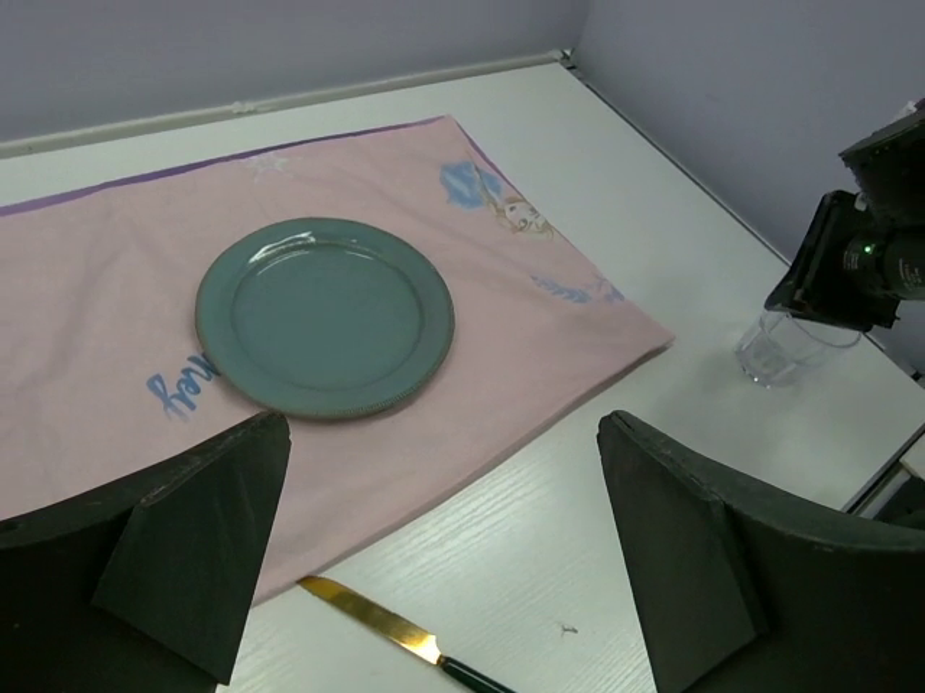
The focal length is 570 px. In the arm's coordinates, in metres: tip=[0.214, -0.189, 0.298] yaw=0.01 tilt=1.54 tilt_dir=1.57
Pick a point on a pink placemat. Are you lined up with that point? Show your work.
Pink placemat: at (113, 389)
Spot straight below the gripper: (368, 633)
Error right in the picture ≈ -0.208 m
Error up in the picture ≈ 0.158 m
Picture right, in the arm's axes = (cos(yaw), sin(yaw)) = (cos(0.01), sin(0.01)) = (1.000, 0.010)
Picture up, in the arm's axes = (-sin(yaw), cos(yaw)) = (-0.010, 1.000)
Move = error right × picture right + error up × picture up = -0.208 × (1.000, 0.010) + 0.158 × (-0.010, 1.000) = (-0.210, 0.156) m
Target = tip + move = (0.214, -0.189) + (-0.210, 0.156) = (0.004, -0.033) m
Length of the move = √((-0.210)² + 0.156²) = 0.262 m
Lined up (within 0.02 m)? 0.262 ≥ 0.02, so no
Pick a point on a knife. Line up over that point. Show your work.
Knife: at (341, 598)
Spot straight below the gripper: (368, 633)
Error right in the picture ≈ -0.021 m
Error up in the picture ≈ 0.020 m
Picture right, in the arm's axes = (cos(yaw), sin(yaw)) = (cos(0.01), sin(0.01)) = (1.000, 0.010)
Picture up, in the arm's axes = (-sin(yaw), cos(yaw)) = (-0.010, 1.000)
Move = error right × picture right + error up × picture up = -0.021 × (1.000, 0.010) + 0.020 × (-0.010, 1.000) = (-0.021, 0.020) m
Target = tip + move = (0.214, -0.189) + (-0.021, 0.020) = (0.193, -0.169) m
Length of the move = √((-0.021)² + 0.020²) = 0.029 m
Lined up already (within 0.02 m)? 0.029 ≥ 0.02, so no
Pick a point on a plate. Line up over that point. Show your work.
Plate: at (325, 316)
Spot straight below the gripper: (368, 633)
Error right in the picture ≈ -0.063 m
Error up in the picture ≈ 0.251 m
Picture right, in the arm's axes = (cos(yaw), sin(yaw)) = (cos(0.01), sin(0.01)) = (1.000, 0.010)
Picture up, in the arm's axes = (-sin(yaw), cos(yaw)) = (-0.010, 1.000)
Move = error right × picture right + error up × picture up = -0.063 × (1.000, 0.010) + 0.251 × (-0.010, 1.000) = (-0.066, 0.250) m
Target = tip + move = (0.214, -0.189) + (-0.066, 0.250) = (0.148, 0.061) m
Length of the move = √((-0.066)² + 0.250²) = 0.259 m
Lined up already (within 0.02 m)? 0.259 ≥ 0.02, so no
